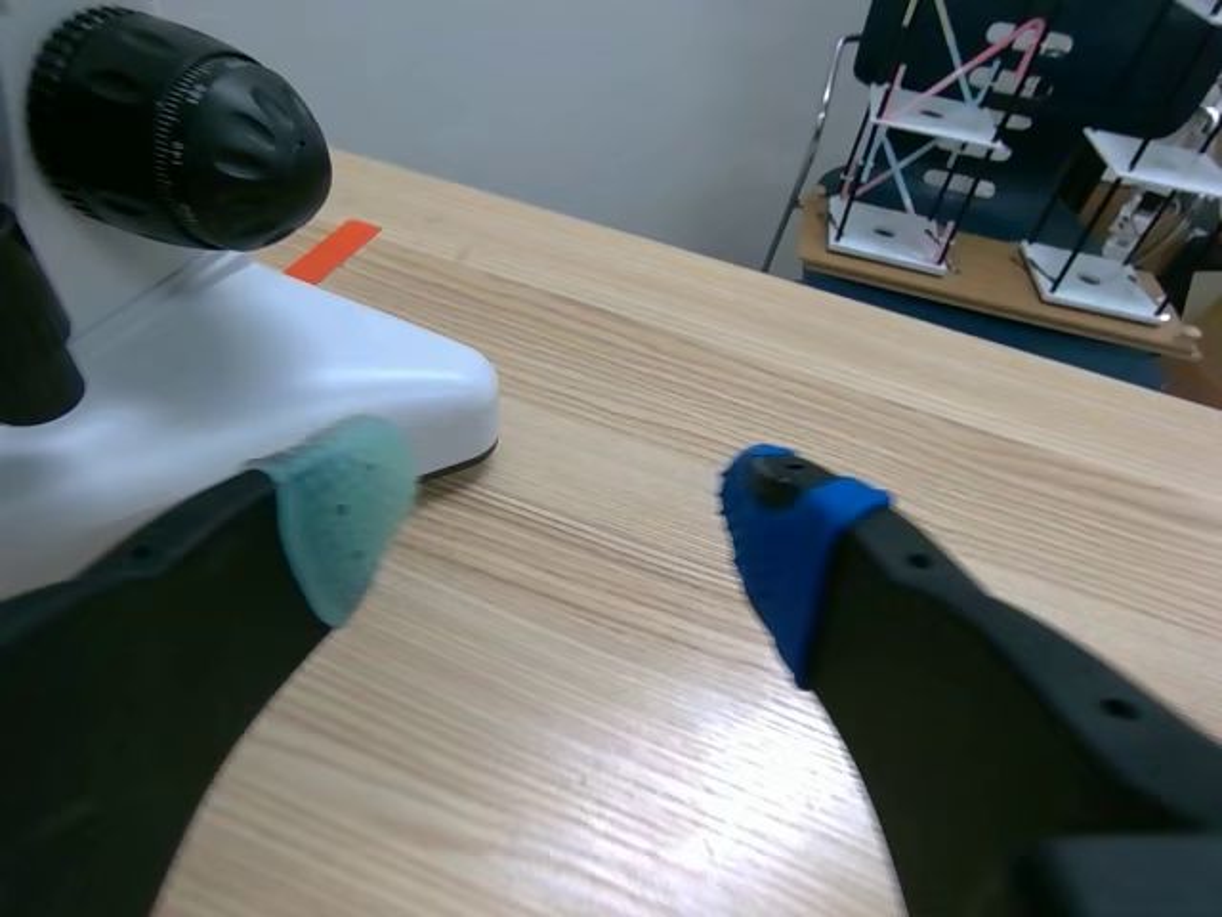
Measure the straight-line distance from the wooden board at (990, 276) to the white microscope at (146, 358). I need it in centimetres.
around 101.6cm

